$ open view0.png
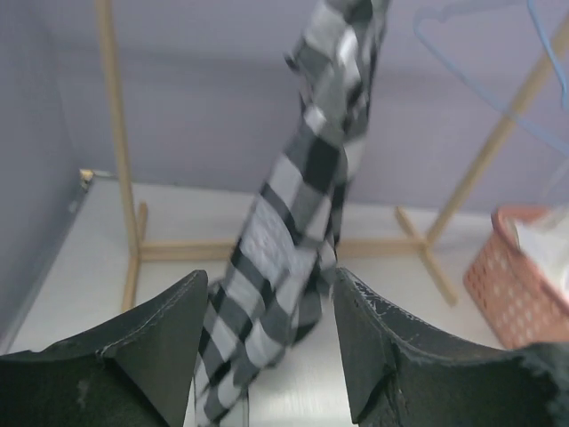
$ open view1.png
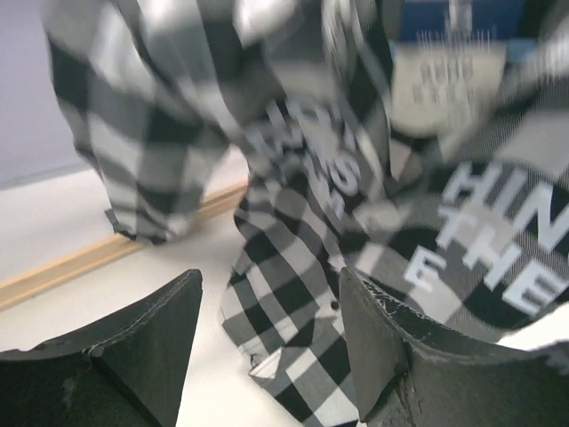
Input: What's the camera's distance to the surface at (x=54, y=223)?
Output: About 53.4 centimetres
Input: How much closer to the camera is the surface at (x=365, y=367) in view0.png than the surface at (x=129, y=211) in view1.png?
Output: 26.9 centimetres
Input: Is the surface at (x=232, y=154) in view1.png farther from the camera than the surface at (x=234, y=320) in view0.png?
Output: Yep
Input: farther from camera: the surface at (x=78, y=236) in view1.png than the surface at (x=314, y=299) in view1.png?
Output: Yep
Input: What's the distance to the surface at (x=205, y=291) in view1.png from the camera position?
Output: About 50.3 centimetres
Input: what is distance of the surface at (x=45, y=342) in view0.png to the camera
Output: About 47.9 centimetres
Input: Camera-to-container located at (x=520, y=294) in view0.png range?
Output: About 58.5 centimetres
